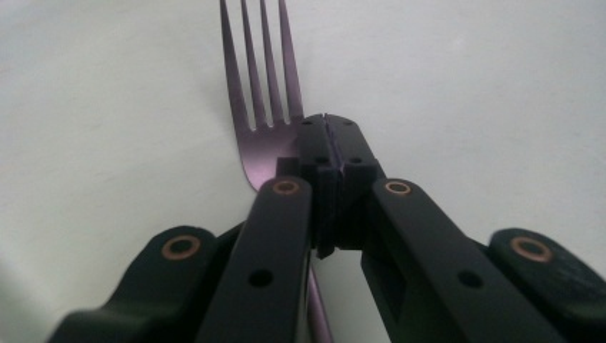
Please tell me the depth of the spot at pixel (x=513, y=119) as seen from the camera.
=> Roughly 12.4 cm.
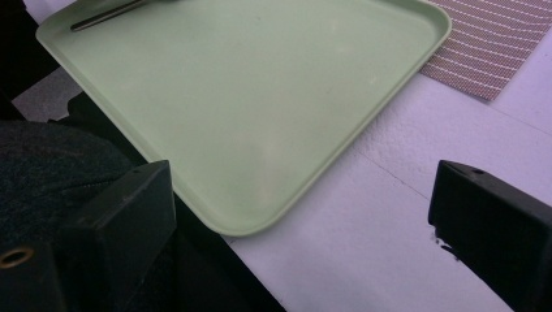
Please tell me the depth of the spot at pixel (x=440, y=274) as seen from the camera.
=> Roughly 15.8 cm.
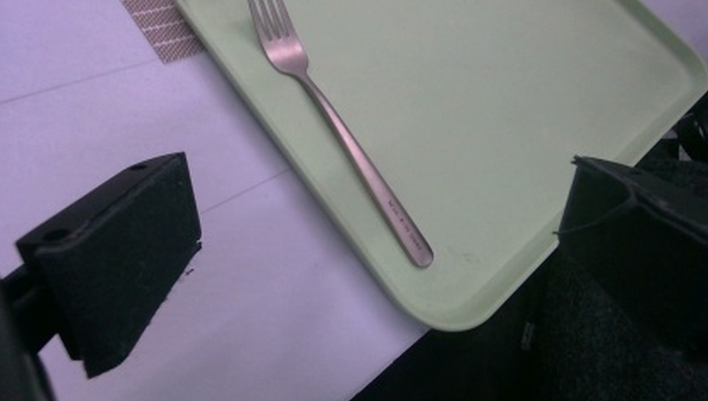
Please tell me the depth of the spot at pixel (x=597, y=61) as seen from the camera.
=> Roughly 30.4 cm.
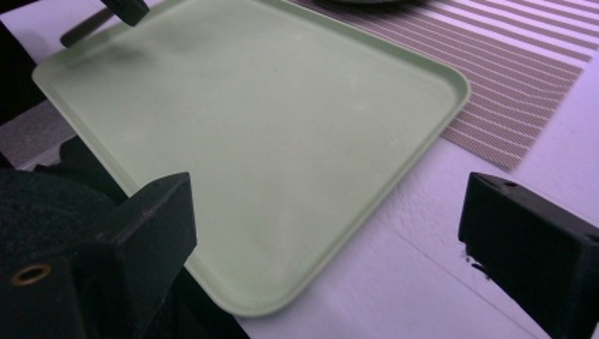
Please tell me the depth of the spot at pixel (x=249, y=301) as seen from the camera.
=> Roughly 18.4 cm.
